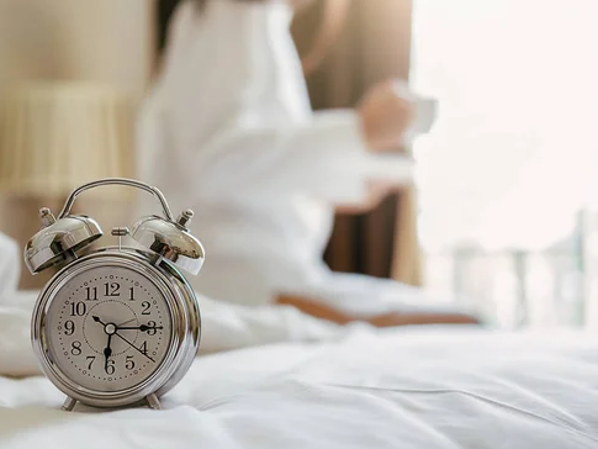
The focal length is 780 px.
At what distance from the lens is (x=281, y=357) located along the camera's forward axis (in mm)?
874

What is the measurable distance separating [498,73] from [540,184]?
1.33 ft

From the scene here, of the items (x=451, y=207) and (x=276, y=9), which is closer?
(x=276, y=9)

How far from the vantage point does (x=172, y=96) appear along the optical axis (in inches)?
80.6

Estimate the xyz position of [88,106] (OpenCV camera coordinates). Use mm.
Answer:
(-717, -401, 2633)

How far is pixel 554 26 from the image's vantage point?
2540 millimetres

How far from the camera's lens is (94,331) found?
2.05 ft

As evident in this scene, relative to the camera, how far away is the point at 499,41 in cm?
265

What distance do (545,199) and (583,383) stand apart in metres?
2.22

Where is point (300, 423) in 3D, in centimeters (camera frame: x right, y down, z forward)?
(0, 13, 50)

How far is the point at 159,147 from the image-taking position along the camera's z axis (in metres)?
2.08

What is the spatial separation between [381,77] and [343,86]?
0.15 meters

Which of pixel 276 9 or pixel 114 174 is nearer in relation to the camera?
pixel 276 9

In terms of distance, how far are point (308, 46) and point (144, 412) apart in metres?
2.53

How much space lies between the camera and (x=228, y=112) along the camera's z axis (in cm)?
190

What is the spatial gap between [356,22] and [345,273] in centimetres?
95

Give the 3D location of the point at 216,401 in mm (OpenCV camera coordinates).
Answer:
(-64, 138, 607)

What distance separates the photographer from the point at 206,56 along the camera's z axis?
206 cm

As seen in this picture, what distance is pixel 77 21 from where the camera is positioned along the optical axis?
3.05 m

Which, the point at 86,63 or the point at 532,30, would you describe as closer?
the point at 532,30

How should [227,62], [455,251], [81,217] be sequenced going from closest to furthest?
1. [81,217]
2. [227,62]
3. [455,251]

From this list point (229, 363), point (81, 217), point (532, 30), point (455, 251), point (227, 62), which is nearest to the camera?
point (81, 217)

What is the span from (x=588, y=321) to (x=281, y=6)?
1.56m
